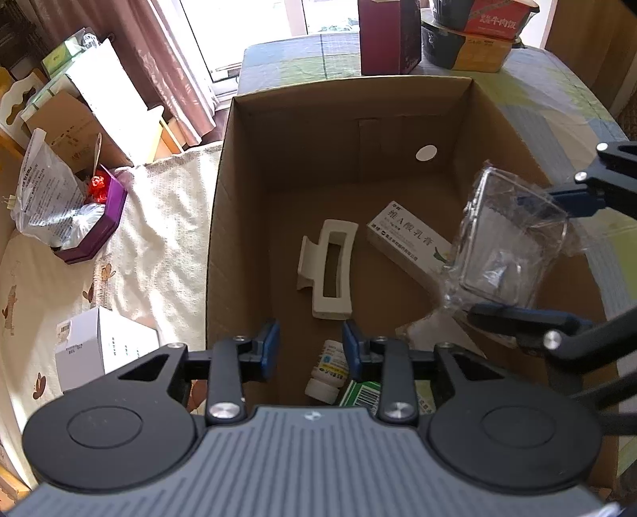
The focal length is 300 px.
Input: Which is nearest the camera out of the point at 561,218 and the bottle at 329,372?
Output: point at 561,218
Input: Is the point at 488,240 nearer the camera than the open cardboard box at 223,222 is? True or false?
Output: True.
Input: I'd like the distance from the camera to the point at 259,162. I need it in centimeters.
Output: 26.7
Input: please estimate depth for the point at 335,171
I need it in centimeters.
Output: 29.1
